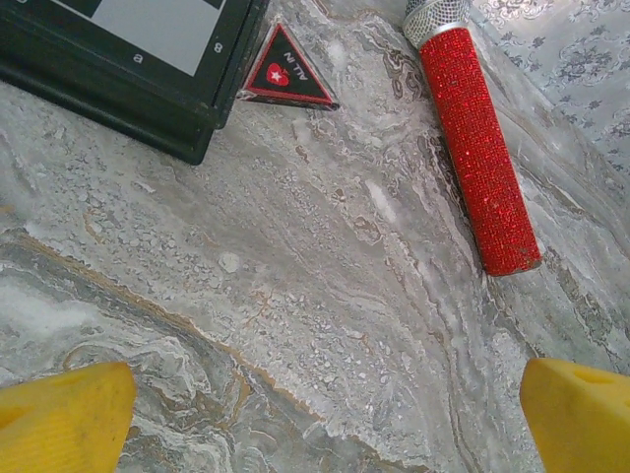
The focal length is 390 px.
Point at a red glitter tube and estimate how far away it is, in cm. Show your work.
Pixel: (481, 159)
Endpoints: (446, 141), (499, 126)
Size in the image = √((499 − 446)² + (141 − 126)²) = 55 px
Physical size ≈ 3.9 cm
Depth = focal length × physical size / size in the image = 390 × 3.9 / 55 = 27.7 cm
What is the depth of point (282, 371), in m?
0.196
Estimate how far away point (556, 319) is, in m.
0.337
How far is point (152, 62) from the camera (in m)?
0.155
